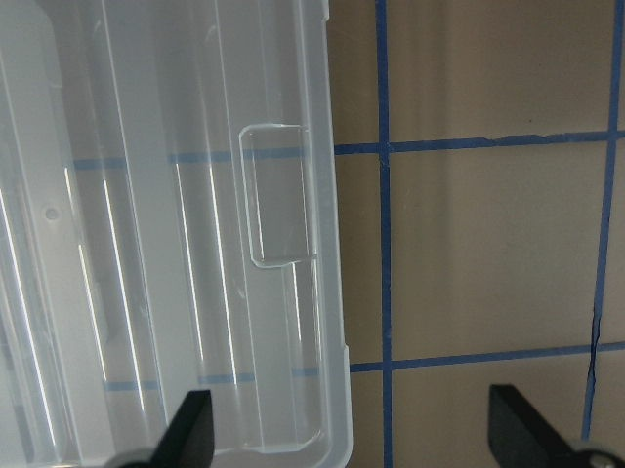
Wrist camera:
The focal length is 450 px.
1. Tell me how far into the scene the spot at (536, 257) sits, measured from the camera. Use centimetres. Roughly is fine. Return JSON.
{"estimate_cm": 49}
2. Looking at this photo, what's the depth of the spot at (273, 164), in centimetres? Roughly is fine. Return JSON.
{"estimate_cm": 43}
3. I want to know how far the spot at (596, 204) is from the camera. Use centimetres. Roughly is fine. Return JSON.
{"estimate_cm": 48}
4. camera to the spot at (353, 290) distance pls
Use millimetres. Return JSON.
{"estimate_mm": 486}
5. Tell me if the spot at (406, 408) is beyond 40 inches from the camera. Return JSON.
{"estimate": false}
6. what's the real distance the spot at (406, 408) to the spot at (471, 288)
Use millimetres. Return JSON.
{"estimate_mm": 157}
